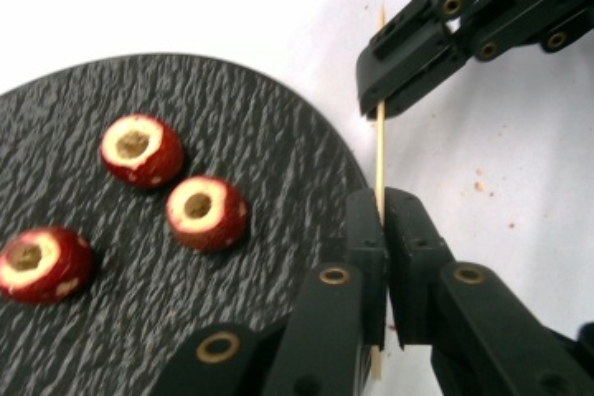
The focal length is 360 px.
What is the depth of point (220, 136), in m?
0.165
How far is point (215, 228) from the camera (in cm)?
13.1
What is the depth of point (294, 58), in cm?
20.3
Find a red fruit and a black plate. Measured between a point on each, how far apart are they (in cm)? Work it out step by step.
Red fruit: pixel (43, 259), depth ≈ 12.9 cm
Black plate: pixel (89, 345), depth ≈ 13.3 cm
Difference across the image ≈ 3.6 cm
Depth difference = 13.3 - 12.9 = 0.4 cm
Distance = √(difference across the image² + depth difference²) = √(3.6² + 0.4²) = 3.6 cm
